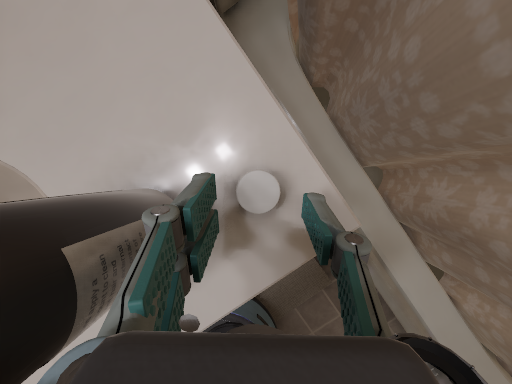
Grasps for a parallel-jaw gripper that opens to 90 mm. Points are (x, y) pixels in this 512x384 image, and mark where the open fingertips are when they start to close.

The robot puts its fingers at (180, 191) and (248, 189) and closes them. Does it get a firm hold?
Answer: No

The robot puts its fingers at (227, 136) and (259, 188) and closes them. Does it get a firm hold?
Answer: No

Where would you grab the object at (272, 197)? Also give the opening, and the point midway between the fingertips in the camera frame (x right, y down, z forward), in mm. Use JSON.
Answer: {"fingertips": [[227, 185], [290, 195]], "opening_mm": 54, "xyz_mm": [2, -1, 183]}

